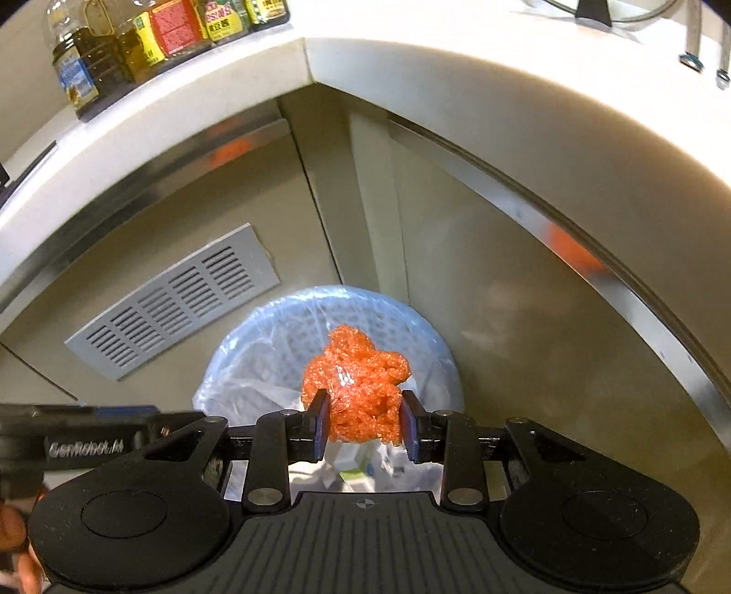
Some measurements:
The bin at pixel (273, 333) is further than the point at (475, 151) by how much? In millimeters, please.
248 mm.
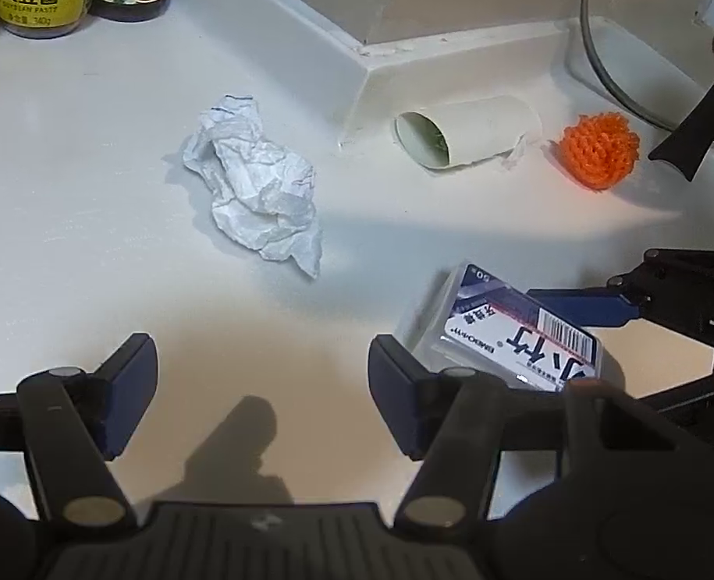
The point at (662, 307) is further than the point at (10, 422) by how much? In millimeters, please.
155 mm.
